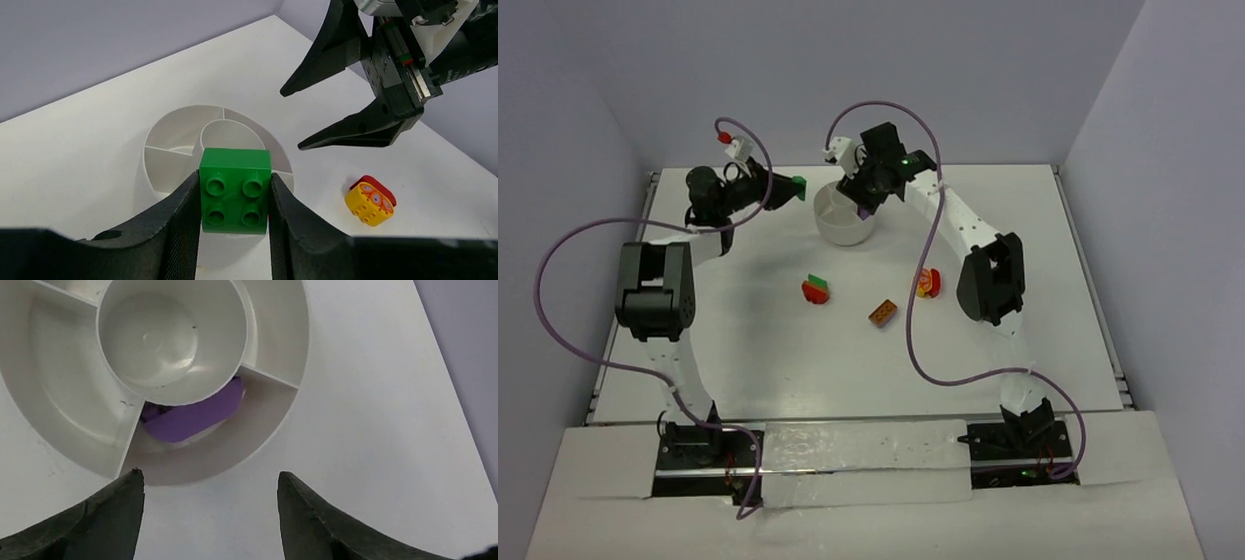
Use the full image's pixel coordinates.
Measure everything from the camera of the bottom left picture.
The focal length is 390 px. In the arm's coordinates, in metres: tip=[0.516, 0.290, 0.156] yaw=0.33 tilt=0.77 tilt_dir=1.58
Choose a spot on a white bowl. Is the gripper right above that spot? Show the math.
White bowl: at (279, 285)
Going straight down, the gripper lands at: (175, 443)
Error right in the picture ~ 0.055 m
Error up in the picture ~ 0.088 m
Picture right, in the arm's axes = (cos(yaw), sin(yaw)) = (cos(0.33), sin(0.33)) = (0.946, 0.324)
Picture up, in the arm's axes = (-sin(yaw), cos(yaw)) = (-0.324, 0.946)
Move = error right * picture right + error up * picture up = 0.055 * (0.946, 0.324) + 0.088 * (-0.324, 0.946) = (0.024, 0.101) m
Target = tip + move = (0.516, 0.290) + (0.024, 0.101) = (0.540, 0.391) m
Length of the move = sqrt(0.024**2 + 0.101**2) = 0.104 m
Lined up (within 0.02 m)? 0.104 >= 0.02, so no
